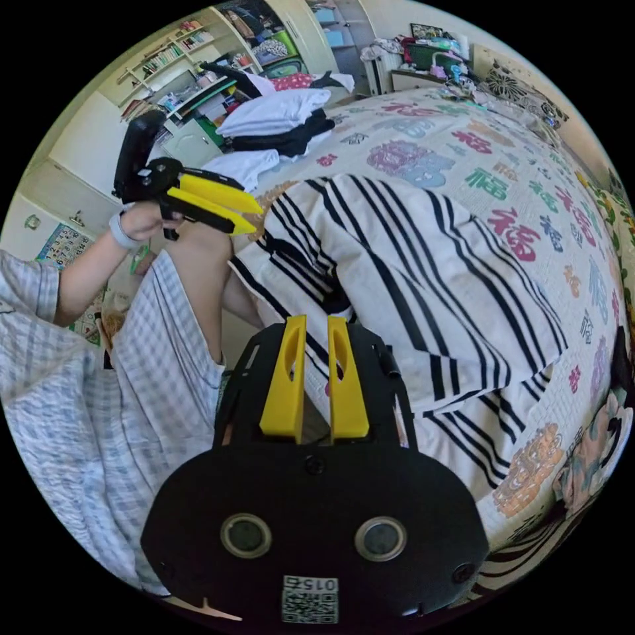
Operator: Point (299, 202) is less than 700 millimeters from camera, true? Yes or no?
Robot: Yes.
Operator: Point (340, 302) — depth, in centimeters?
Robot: Approx. 24.5 centimeters.
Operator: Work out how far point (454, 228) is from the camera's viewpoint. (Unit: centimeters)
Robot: Approx. 22.0 centimeters.
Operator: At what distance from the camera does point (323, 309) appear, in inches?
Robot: Approx. 10.0 inches.
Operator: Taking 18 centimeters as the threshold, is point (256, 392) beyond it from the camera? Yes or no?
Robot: No.
